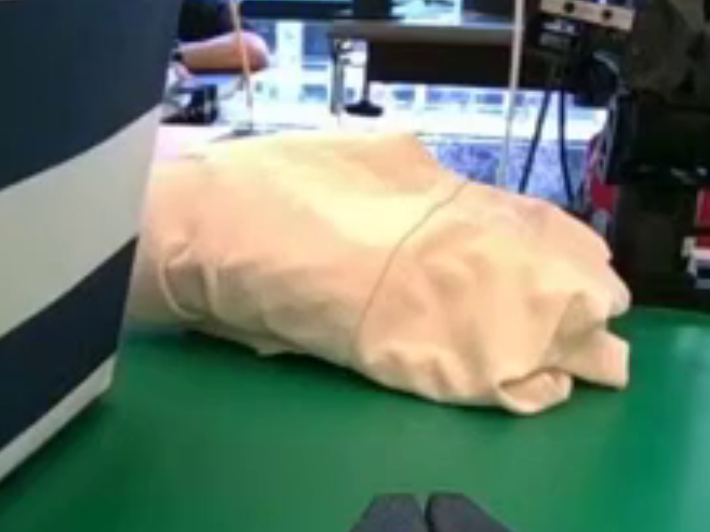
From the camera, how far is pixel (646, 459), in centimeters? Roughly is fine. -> 52 centimeters, roughly.
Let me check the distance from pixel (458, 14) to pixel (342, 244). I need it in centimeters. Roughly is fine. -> It's about 74 centimeters.
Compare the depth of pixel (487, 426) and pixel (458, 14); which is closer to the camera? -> Closer: pixel (487, 426)
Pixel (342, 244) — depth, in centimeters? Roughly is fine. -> About 61 centimeters.
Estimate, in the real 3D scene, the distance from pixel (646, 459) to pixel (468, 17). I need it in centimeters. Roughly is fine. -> Straight line: 86 centimeters.
